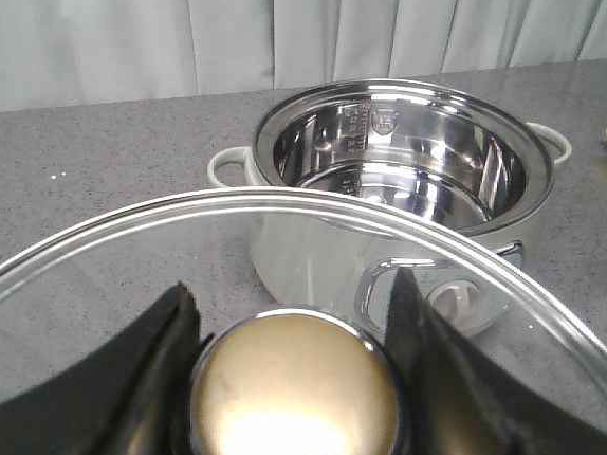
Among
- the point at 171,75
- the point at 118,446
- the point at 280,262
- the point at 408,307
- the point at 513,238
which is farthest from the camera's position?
the point at 171,75

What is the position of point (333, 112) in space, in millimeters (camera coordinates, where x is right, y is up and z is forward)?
(29, 110, 493)

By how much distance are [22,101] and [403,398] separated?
75.9 cm

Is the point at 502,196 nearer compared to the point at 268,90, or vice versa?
the point at 502,196

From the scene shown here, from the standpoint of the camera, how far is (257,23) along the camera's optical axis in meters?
0.719

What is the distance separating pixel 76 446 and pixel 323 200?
0.148 meters

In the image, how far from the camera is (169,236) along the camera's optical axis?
51.6 centimetres

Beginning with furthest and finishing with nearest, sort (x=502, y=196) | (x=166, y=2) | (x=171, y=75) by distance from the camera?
(x=171, y=75)
(x=166, y=2)
(x=502, y=196)

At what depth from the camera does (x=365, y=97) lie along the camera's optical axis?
1.638 ft

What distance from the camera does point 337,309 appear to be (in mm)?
346

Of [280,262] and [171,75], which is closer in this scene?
[280,262]

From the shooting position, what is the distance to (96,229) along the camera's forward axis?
7.14 inches

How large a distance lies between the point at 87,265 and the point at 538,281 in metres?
0.418

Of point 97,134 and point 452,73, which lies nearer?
point 97,134

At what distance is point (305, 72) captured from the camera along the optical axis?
2.587 ft

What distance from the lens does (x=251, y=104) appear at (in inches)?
29.61

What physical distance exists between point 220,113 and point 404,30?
31.3 centimetres

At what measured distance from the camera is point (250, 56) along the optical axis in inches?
29.46

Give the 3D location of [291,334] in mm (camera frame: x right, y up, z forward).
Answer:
(-2, -21, 103)

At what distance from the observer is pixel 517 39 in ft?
2.799

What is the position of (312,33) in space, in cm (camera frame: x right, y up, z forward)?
(1.3, 28.3, 74.9)

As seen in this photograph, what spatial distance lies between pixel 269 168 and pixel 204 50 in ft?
1.357
